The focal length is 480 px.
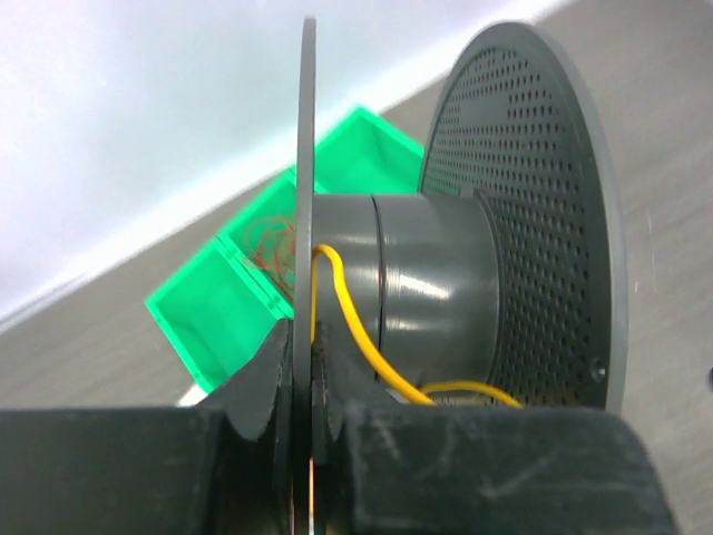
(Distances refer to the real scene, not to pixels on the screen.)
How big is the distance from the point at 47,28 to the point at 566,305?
0.53 m

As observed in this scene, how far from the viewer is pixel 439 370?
16.9cm

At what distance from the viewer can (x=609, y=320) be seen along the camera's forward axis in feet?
0.36

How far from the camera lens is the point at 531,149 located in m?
0.15

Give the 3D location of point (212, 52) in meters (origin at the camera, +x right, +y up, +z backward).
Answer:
(-0.166, 0.247, -0.539)

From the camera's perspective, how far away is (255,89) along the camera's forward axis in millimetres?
607

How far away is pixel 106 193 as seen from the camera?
627 mm

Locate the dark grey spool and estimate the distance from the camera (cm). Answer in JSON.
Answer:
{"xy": [529, 167], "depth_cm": 14.7}

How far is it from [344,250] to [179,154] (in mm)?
548

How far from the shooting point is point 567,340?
0.13m

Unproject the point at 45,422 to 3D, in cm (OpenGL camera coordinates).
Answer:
(-2.2, -1.1, -3.1)

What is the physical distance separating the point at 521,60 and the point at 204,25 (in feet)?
1.52

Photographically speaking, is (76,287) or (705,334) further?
(76,287)

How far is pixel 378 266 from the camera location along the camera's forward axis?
0.527ft

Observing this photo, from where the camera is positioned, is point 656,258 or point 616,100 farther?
point 616,100

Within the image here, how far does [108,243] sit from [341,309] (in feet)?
2.17

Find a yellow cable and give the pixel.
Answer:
(352, 315)

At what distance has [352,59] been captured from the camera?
0.64m

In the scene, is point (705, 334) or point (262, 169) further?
point (262, 169)
